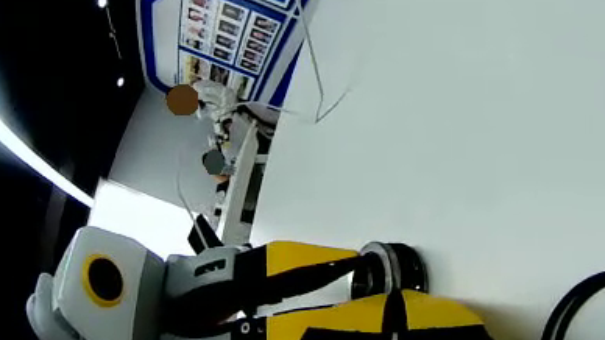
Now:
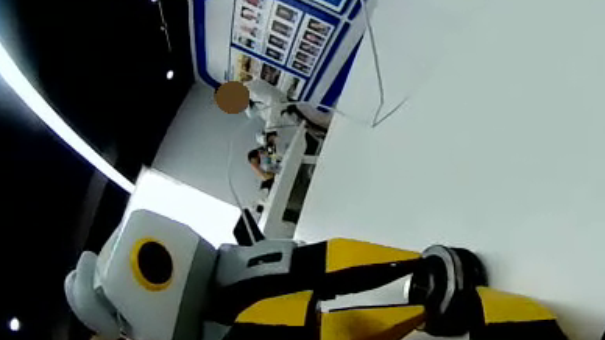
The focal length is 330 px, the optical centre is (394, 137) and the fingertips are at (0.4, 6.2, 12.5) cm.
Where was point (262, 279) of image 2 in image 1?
[209, 288]
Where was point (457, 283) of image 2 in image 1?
[394, 279]
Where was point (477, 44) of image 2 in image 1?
[413, 34]
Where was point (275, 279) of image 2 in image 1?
[221, 287]
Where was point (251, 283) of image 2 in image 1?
[200, 292]
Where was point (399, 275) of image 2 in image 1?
[341, 273]
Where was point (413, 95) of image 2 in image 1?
[353, 89]
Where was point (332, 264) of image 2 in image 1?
[273, 268]
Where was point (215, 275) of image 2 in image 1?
[165, 287]
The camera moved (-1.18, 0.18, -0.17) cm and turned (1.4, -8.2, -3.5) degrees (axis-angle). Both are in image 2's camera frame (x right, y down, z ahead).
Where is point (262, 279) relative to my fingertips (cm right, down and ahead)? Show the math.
Match in image 1: (209, 288)
Lens distortion: too large to triangulate
Depth by eye ≈ 15.6 cm
Right of the camera ≈ -7.1 cm
Down from the camera ≈ 7.7 cm
From the fingertips = (right, down, depth) − fingertips = (-7.1, 7.7, 15.6) − (0.4, 6.2, 12.5) = (-7.5, 1.5, 3.1) cm
Would the fingertips close on that exact spot? no
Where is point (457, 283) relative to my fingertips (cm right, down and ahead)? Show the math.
Match in image 1: (394, 279)
Lens distortion: too large to triangulate
Depth by eye ≈ 12.6 cm
Right of the camera ≈ 2.6 cm
Down from the camera ≈ 6.1 cm
From the fingertips = (right, down, depth) − fingertips = (2.6, 6.1, 12.6) − (0.4, 6.2, 12.5) = (2.2, -0.1, 0.1) cm
Would the fingertips close on that exact spot? maybe
